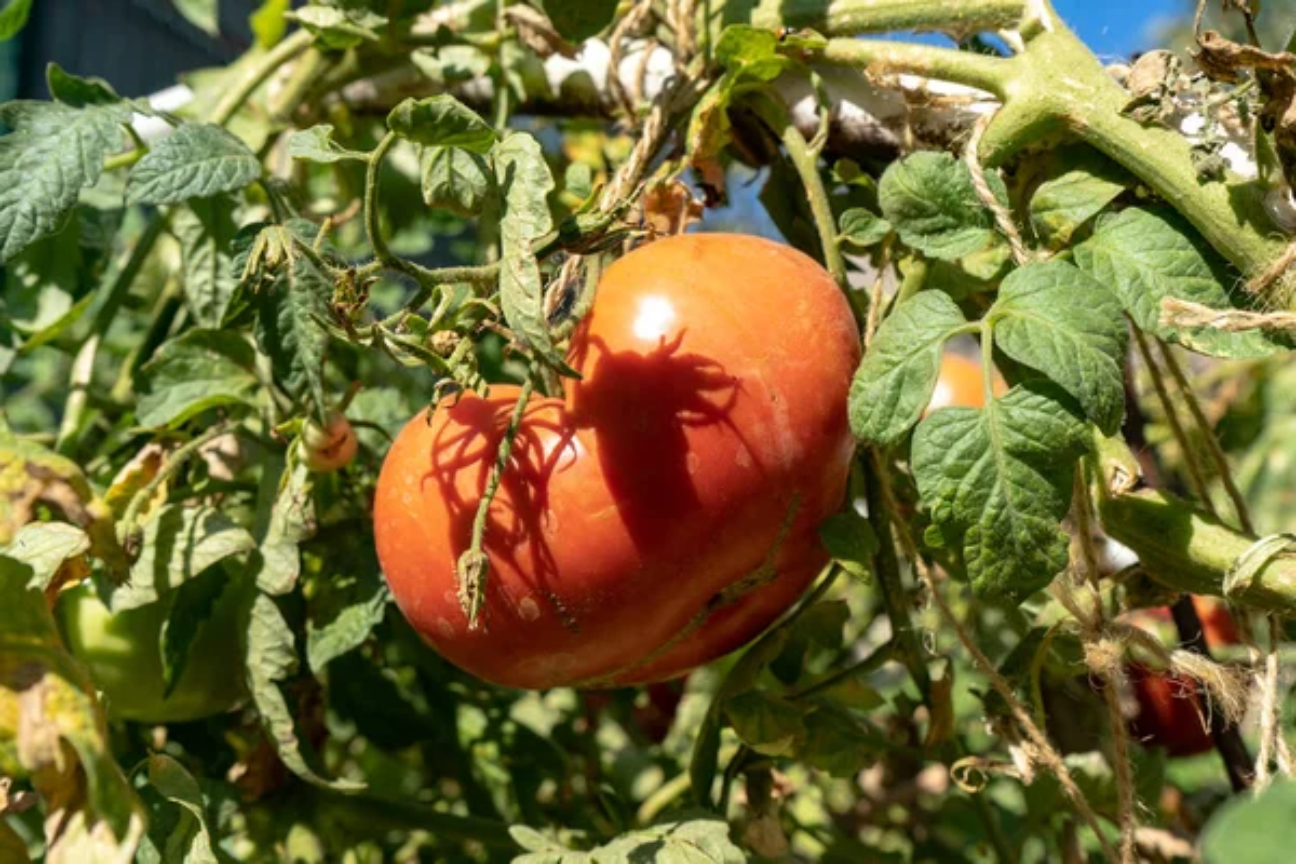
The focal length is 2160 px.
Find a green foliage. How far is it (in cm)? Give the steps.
Position in the image: (1003, 484)
Opposite edges: (1001, 398), (1005, 595)
Size in the image = sqrt((1005 - 1001)^2 + (595 - 398)^2) = 197 px
Physical size ≈ 4.0 cm
Distance from the camera = focal length * physical size / size in the image = 2160 * 4.0 / 197 = 43.9 cm
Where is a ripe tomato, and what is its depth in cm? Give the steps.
Position in the image: (638, 476)
Opposite edges: (435, 644), (845, 303)
Size in the image = sqrt((845 - 435)^2 + (644 - 303)^2) = 533 px
Physical size ≈ 11.5 cm
Distance from the camera = focal length * physical size / size in the image = 2160 * 11.5 / 533 = 46.6 cm
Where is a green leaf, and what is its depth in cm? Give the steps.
Position in the image: (521, 240)
Opposite edges: (517, 132), (541, 357)
Size in the image = sqrt((541 - 517)^2 + (357 - 132)^2) = 226 px
Physical size ≈ 4.6 cm
Distance from the camera = focal length * physical size / size in the image = 2160 * 4.6 / 226 = 44.0 cm
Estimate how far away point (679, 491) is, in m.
0.456
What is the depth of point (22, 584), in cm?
46.7
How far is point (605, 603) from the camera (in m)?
0.464
